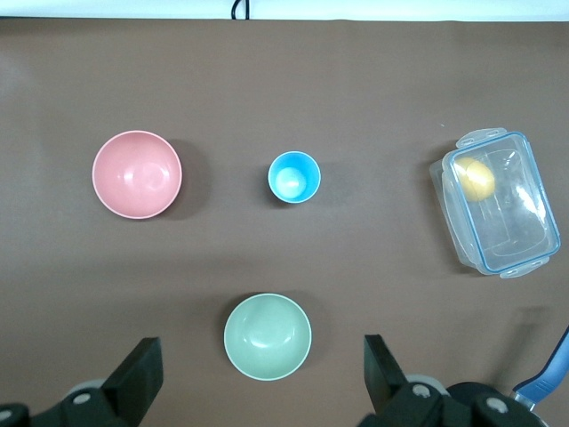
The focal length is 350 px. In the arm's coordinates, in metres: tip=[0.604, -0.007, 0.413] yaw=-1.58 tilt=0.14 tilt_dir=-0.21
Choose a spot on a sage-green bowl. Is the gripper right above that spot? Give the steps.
Sage-green bowl: at (268, 336)
Where the gripper would land: (271, 255)
Error right in the image ≈ -0.008 m
Error up in the image ≈ -0.134 m
Image right, in the arm's axes = (cos(yaw), sin(yaw)) = (cos(-1.58), sin(-1.58)) = (-0.009, -1.000)
Image up, in the arm's axes = (-sin(yaw), cos(yaw)) = (1.000, -0.009)
Move = error right × image right + error up × image up = -0.008 × (-0.009, -1.000) + (-0.134) × (1.000, -0.009) = (-0.134, 0.009) m
Target = tip + move = (0.604, -0.007) + (-0.134, 0.009) = (0.470, 0.002) m
Length of the move = √((-0.134)² + 0.009²) = 0.134 m
Lined up (within 0.02 m)? 0.134 ≥ 0.02, so no
